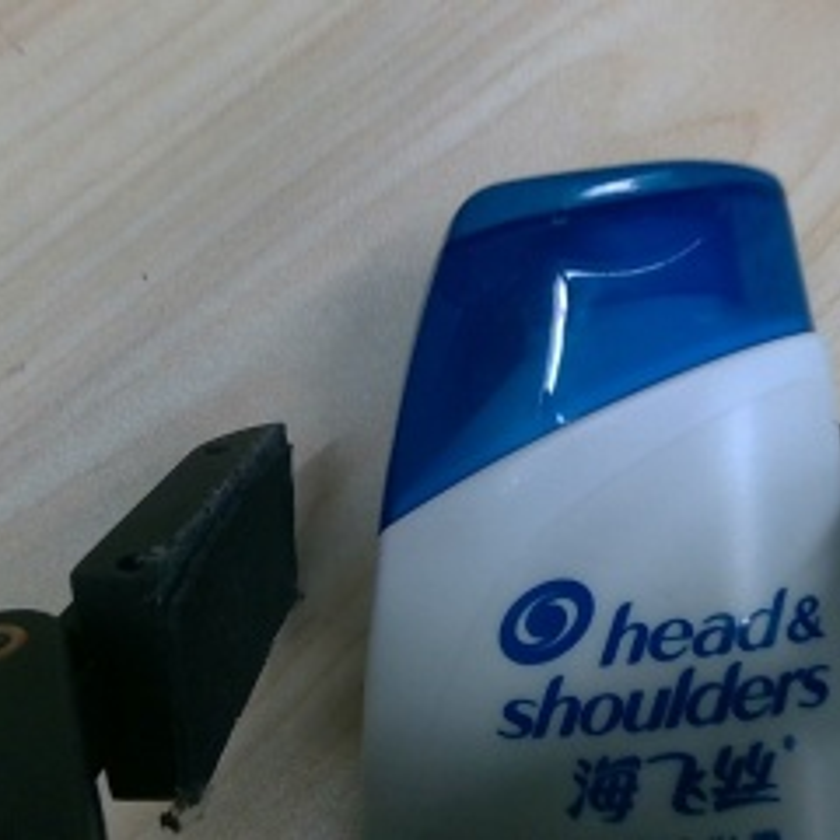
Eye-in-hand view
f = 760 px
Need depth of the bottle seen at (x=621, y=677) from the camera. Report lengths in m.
0.07
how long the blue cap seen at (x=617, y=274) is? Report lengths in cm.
5
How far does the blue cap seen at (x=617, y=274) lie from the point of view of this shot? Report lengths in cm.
8
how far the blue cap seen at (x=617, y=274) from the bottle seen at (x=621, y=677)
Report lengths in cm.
4
